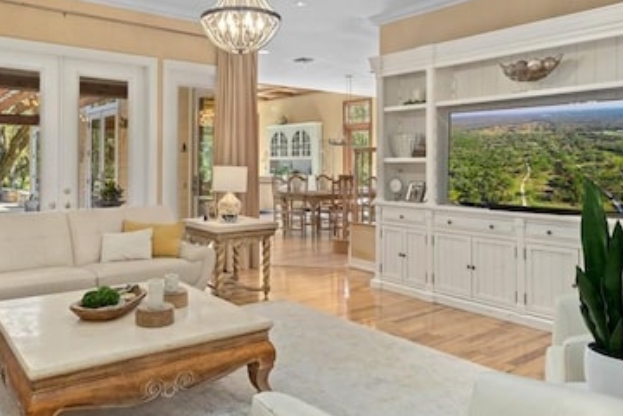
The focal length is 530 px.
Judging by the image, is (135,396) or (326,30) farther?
(326,30)

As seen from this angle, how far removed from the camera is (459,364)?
11.6ft

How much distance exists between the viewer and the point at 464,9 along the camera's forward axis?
505 centimetres

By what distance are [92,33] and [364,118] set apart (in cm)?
769

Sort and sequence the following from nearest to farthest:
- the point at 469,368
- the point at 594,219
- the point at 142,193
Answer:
the point at 594,219 < the point at 469,368 < the point at 142,193

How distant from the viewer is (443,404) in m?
2.98

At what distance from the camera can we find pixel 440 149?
521 centimetres

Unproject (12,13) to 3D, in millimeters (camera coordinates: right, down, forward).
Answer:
(-2701, -1760, 4403)

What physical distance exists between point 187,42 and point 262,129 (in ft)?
27.6

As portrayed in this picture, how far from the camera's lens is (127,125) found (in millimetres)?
5387

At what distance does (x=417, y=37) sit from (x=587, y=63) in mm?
1639

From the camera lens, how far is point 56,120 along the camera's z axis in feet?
15.8

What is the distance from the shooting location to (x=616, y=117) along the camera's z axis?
162 inches

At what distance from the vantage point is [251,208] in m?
6.23

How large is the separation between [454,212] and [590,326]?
3325mm

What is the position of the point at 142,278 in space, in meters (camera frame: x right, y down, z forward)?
(-1.29, 0.53, 3.97)

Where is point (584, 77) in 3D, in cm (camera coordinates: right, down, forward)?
(209, -103, 436)

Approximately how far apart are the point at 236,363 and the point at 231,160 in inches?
144

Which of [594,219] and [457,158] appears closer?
[594,219]

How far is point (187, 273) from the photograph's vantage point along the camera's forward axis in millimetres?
4304

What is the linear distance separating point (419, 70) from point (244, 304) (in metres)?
2.77

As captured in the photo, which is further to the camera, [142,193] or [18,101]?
[142,193]

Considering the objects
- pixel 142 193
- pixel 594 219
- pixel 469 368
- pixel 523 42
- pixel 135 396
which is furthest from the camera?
pixel 142 193
